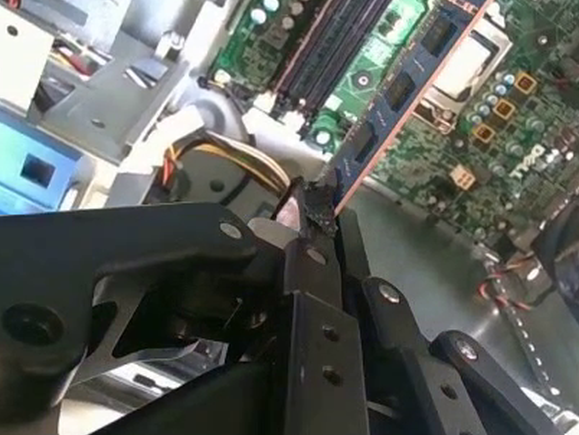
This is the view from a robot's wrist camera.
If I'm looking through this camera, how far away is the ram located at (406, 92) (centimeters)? 15.6 cm.
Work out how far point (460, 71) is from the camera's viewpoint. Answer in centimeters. 33.8 cm.
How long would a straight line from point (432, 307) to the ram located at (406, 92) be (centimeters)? 16.6 cm.
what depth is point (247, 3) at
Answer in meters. 0.332 m.
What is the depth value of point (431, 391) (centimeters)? 8.6 cm.
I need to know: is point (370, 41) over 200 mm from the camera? Yes.
